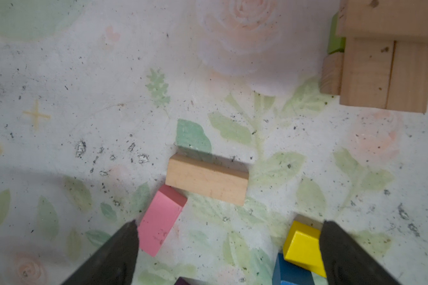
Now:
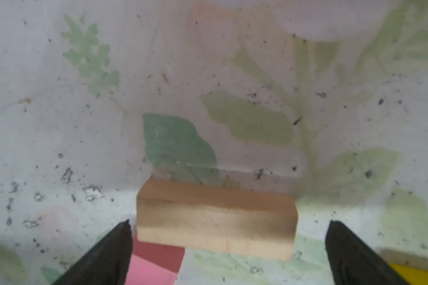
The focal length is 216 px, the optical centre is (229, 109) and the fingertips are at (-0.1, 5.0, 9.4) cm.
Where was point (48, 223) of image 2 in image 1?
[113, 174]
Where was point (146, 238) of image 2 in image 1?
[169, 183]
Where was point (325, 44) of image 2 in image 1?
[269, 97]
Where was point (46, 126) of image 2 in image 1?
[128, 119]
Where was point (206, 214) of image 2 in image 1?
[202, 173]
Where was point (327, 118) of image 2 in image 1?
[268, 133]
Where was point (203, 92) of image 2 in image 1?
[209, 112]
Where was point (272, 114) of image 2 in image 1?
[242, 127]
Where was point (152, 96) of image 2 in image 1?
[184, 111]
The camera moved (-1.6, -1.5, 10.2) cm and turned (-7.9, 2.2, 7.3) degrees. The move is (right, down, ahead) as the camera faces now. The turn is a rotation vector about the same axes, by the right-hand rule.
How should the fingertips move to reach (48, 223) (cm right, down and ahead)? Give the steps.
Same point in image 1: (113, 174)
Lens distortion: small
Without the rotation = (113, 174) rotated by (7.9, -2.2, -7.3) degrees = (114, 158)
Parallax in x = 114 - 48 = 66 px
Pixels from centre = 114 - 229 = -115 px
Depth = (focal length * move right - pixels from centre * move ahead) / parallax = (216 * (-1.6) - (-115) * 10.2) / 66 = (-345.6 - (-1173)) / 66 = 827.4 / 66 = 12.5 cm
Right of the camera ≈ -10.5 cm
Down from the camera ≈ 6.2 cm
From the fingertips = (right, down, depth) - fingertips = (-10.5, 6.2, 12.5) - (-0.1, 5.0, 9.4) = (-10.4, 1.2, 3.1) cm
If I closed now, would that point be between the fingertips? no
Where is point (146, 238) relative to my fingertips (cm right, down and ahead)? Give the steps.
Same point in image 1: (169, 183)
Lens distortion: small
Without the rotation = (169, 183) rotated by (7.9, -2.2, -7.3) degrees = (170, 159)
Parallax in y = 159 - 238 = -79 px
Pixels from centre = 159 - 109 = 50 px
Depth = (focal length * move down - pixels from centre * move ahead) / parallax = (216 * (-1.5) - 50 * 10.2) / (-79) = (-324 - 510) / (-79) = -834 / (-79) = 10.6 cm
Right of the camera ≈ -4.1 cm
Down from the camera ≈ 5.9 cm
From the fingertips = (right, down, depth) - fingertips = (-4.1, 5.9, 10.6) - (-0.1, 5.0, 9.4) = (-4.0, 0.9, 1.2) cm
If I closed now, would that point be between the fingertips? maybe
